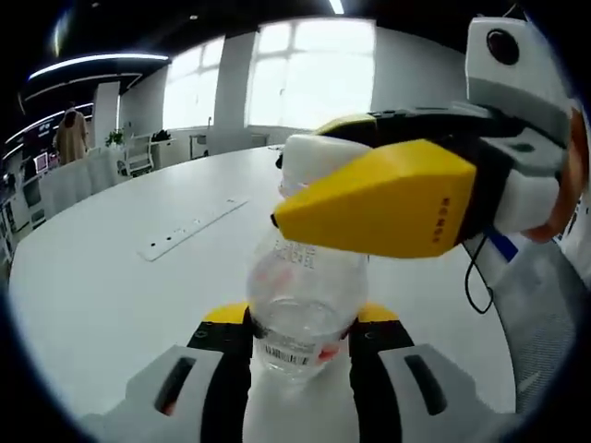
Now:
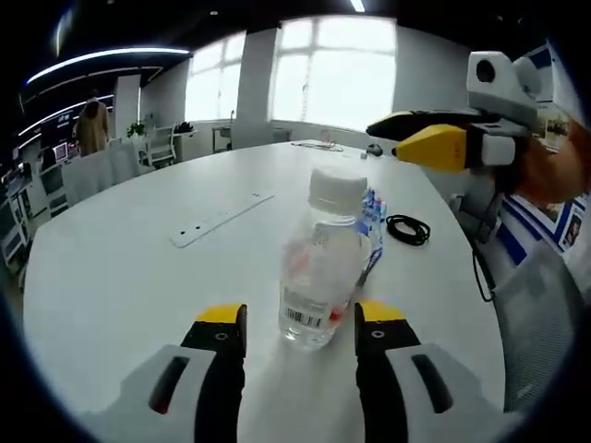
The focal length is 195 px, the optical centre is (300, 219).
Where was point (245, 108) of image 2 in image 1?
[222, 114]
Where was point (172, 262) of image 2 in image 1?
[141, 278]
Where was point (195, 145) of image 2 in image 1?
[172, 153]
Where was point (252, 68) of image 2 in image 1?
[230, 73]
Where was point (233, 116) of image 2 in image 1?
[210, 123]
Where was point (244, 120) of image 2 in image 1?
[221, 126]
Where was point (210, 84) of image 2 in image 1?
[187, 90]
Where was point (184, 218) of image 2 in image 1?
[155, 228]
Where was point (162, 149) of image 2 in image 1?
[140, 158]
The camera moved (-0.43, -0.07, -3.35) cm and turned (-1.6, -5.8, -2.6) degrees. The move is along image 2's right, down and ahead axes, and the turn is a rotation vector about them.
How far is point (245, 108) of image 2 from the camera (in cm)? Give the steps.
Match in image 1: (222, 114)
Lens distortion: too large to triangulate
Depth by eye ≈ 269.8 cm
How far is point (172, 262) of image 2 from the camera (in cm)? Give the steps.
Match in image 1: (141, 278)
Lens distortion: too large to triangulate
Depth by eye ≈ 25.4 cm
